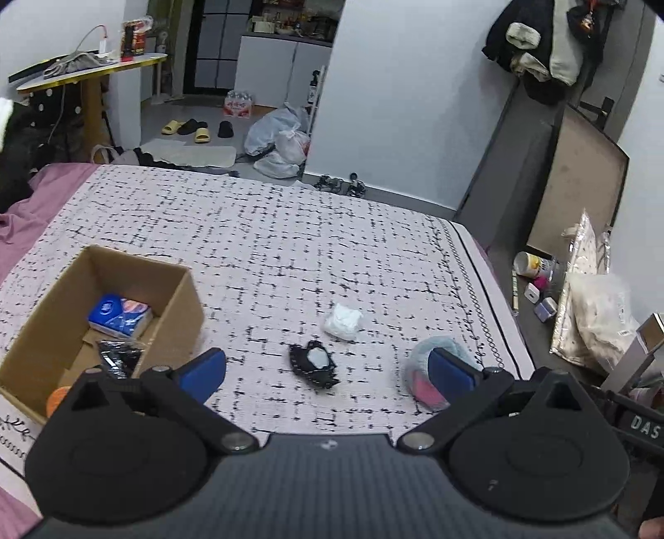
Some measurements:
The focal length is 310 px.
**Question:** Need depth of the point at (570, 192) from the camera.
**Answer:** ~24.2 in.

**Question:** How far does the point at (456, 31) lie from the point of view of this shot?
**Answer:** ~39.4 in.

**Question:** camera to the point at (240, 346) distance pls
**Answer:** ~14.0 in.

